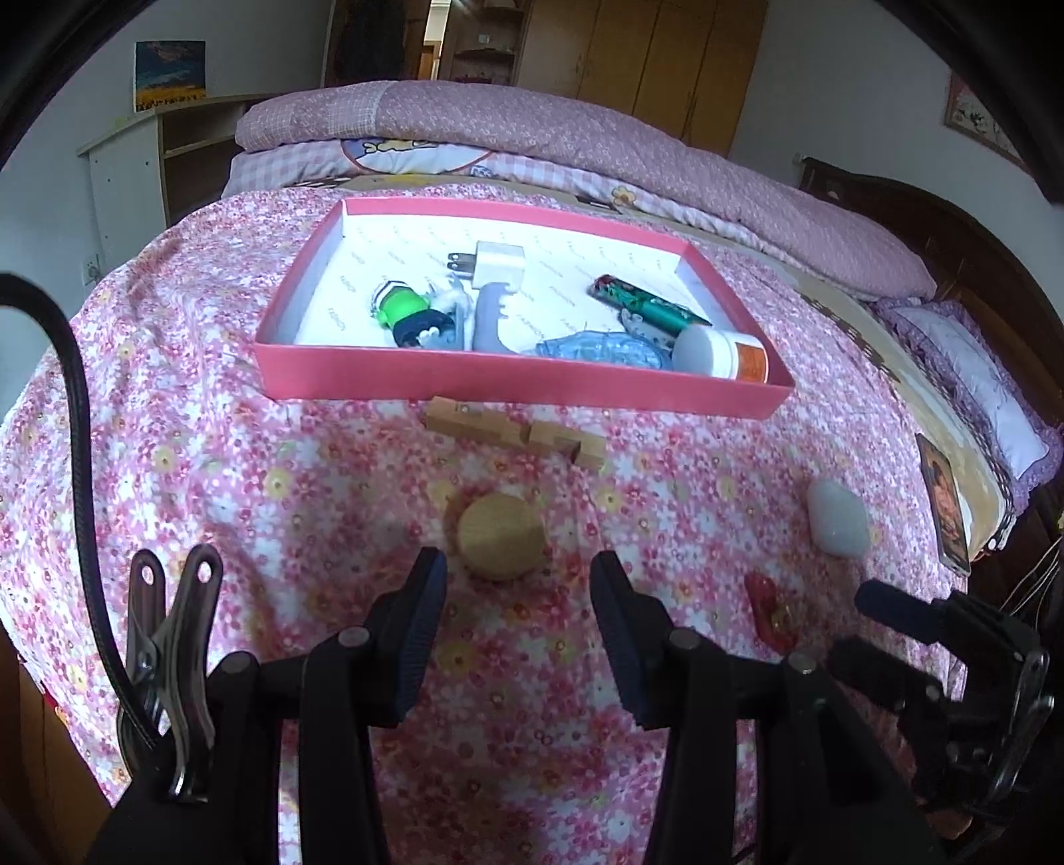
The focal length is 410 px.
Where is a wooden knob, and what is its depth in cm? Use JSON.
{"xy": [499, 535], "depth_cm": 14.0}
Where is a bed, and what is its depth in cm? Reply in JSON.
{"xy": [199, 413], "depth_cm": 15.1}
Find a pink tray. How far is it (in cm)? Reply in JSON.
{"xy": [519, 384], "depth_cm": 17.4}
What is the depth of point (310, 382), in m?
0.155
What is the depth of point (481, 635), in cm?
12.7
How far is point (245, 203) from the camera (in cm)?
30.3
